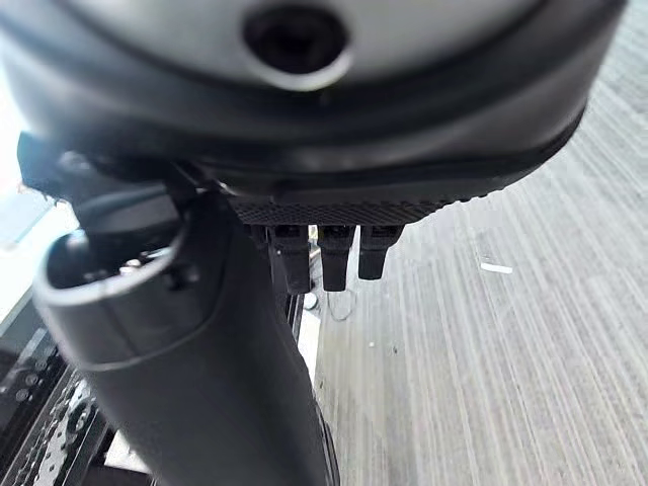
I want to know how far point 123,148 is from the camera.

Approximately 51 millimetres.

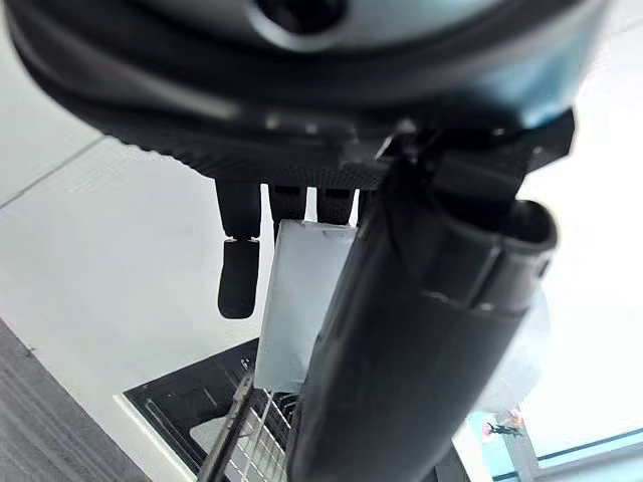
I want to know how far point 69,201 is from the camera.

Approximately 554 millimetres.

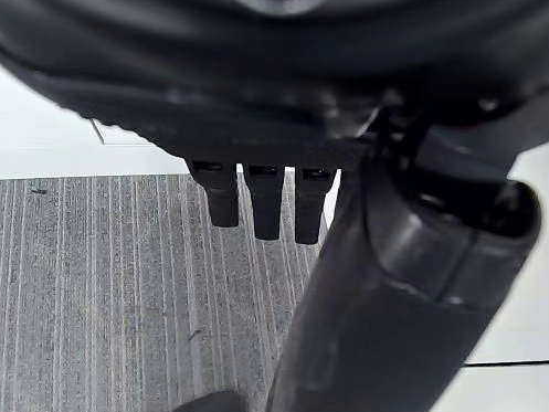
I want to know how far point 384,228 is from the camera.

Approximately 49 millimetres.

